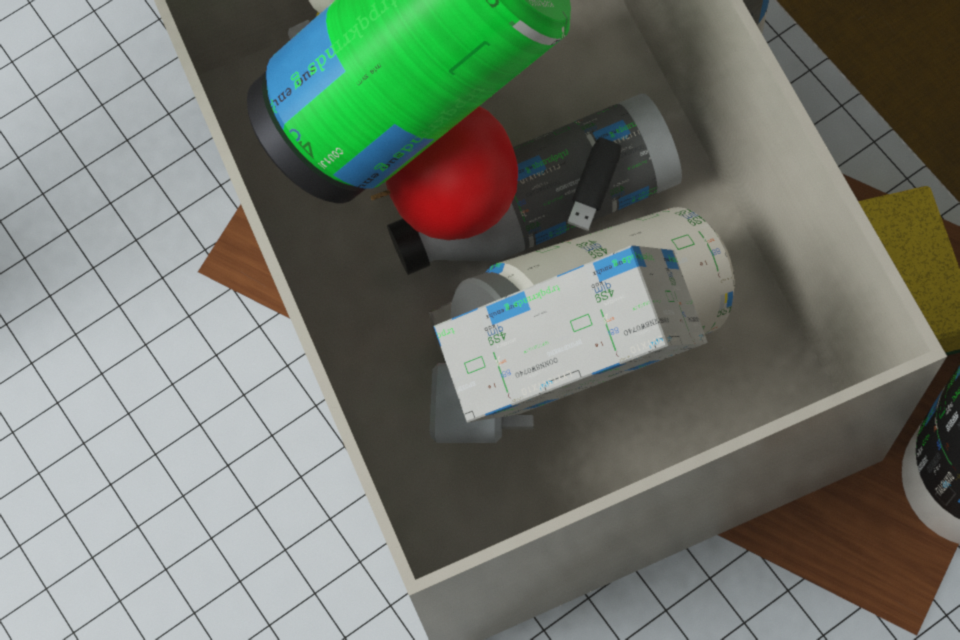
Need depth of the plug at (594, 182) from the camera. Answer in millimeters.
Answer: About 922 mm.
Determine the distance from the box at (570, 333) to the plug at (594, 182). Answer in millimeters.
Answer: About 198 mm.
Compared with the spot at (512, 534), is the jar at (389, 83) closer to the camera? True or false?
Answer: True.
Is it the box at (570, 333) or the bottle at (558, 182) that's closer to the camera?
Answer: The box.
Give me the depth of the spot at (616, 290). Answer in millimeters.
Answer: About 734 mm.
